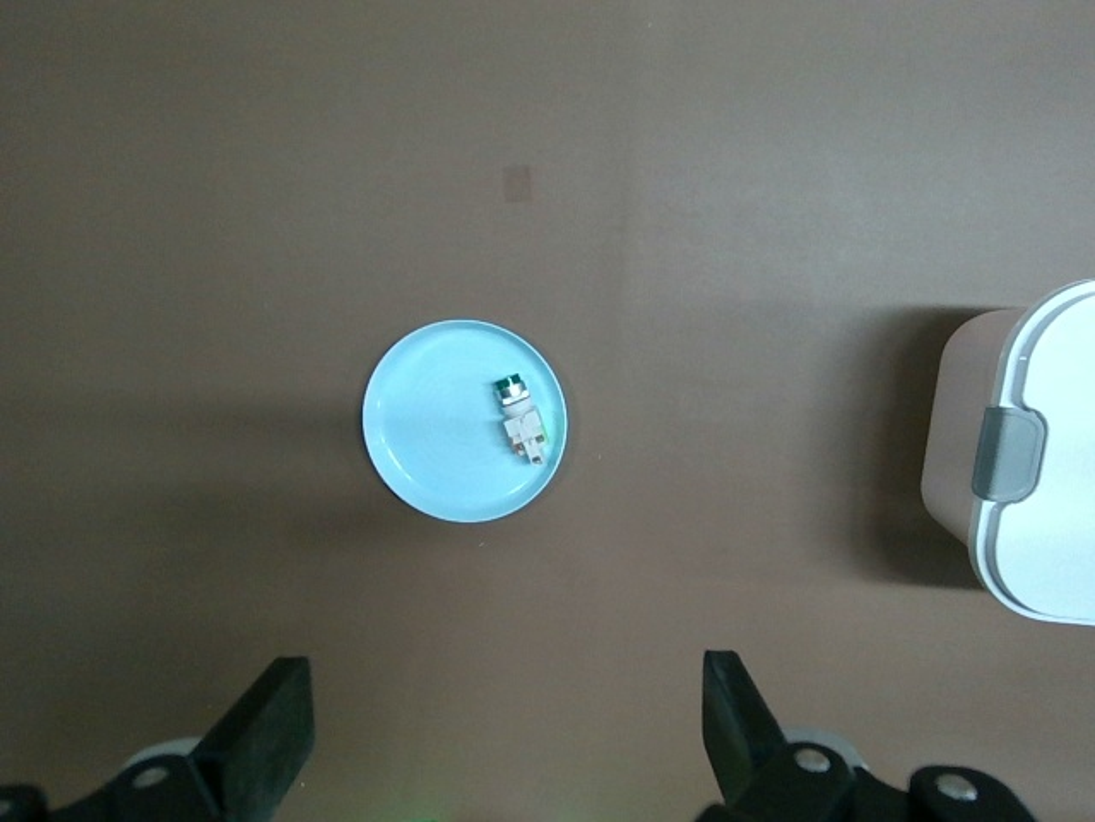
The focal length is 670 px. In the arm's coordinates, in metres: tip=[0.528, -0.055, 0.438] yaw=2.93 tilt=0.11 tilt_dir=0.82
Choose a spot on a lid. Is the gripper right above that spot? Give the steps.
Lid: at (1032, 543)
Where the gripper would land: (569, 398)
Offset right in the picture ≈ 0.322 m
Offset up in the picture ≈ -0.081 m
Picture right, in the arm's axes = (cos(yaw), sin(yaw)) = (cos(2.93), sin(2.93)) = (-0.978, 0.210)
Picture up, in the arm's axes = (-sin(yaw), cos(yaw)) = (-0.210, -0.978)
Move = offset right × picture right + offset up × picture up = 0.322 × (-0.978, 0.210) + (-0.081) × (-0.210, -0.978) = (-0.298, 0.147) m
Target = tip + move = (0.528, -0.055) + (-0.298, 0.147) = (0.230, 0.092) m
Length of the move = √((-0.298)² + 0.147²) = 0.332 m
Lined up (within 0.02 m)? 0.332 ≥ 0.02, so no
